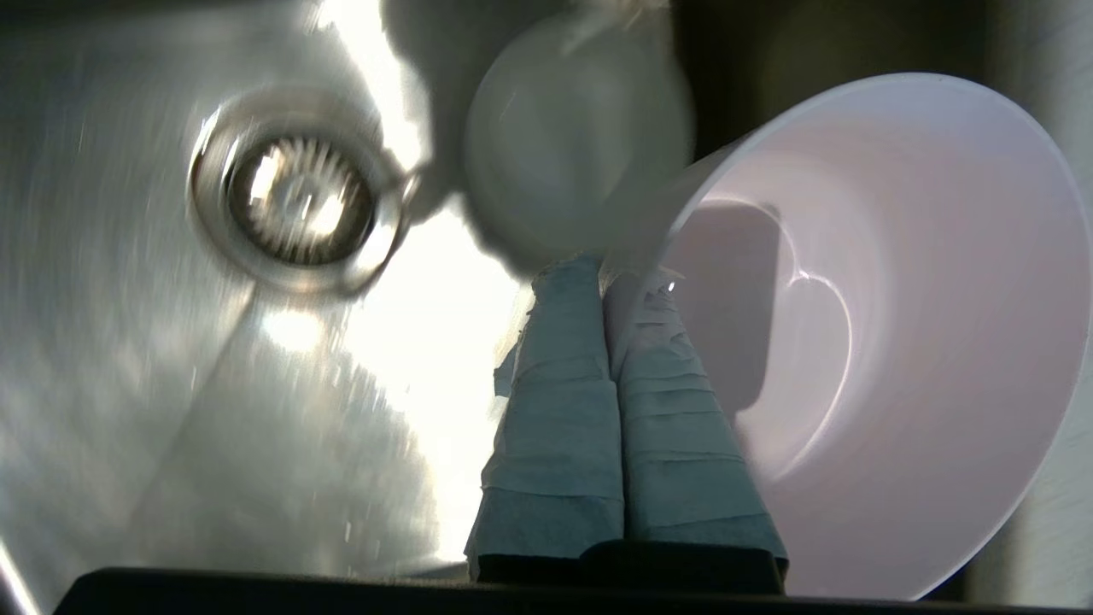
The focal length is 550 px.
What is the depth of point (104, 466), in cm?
33.7
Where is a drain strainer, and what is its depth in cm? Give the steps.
Pixel: (297, 189)
Edges: (197, 155), (398, 222)
Size in the image = sqrt((398 - 197)^2 + (222 - 155)^2) = 212 px
Real size: about 11.7 cm
Depth = focal length * real size / size in the image = 550 * 11.7 / 212 = 30.4 cm
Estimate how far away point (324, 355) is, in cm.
34.5
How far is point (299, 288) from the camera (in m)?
0.34
